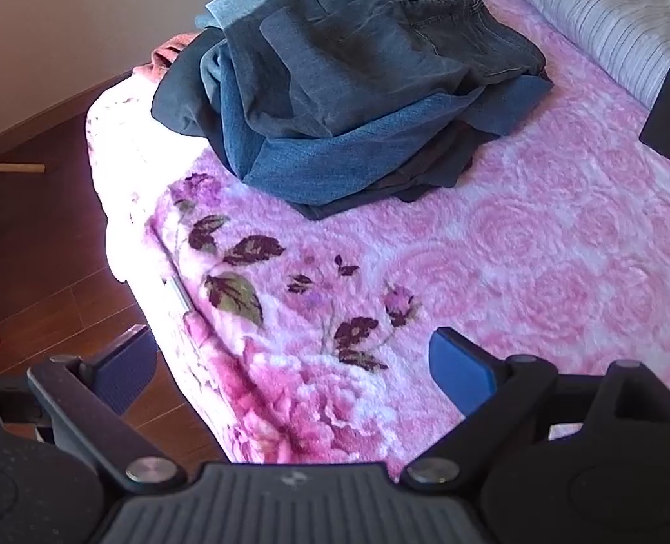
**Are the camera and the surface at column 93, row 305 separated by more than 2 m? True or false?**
false

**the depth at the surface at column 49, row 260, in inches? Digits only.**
41.6

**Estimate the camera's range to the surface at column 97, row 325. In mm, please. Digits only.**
990

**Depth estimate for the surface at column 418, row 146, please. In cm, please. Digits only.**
49.5

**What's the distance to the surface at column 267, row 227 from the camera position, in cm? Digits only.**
48.7

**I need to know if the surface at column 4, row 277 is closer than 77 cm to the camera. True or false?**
false

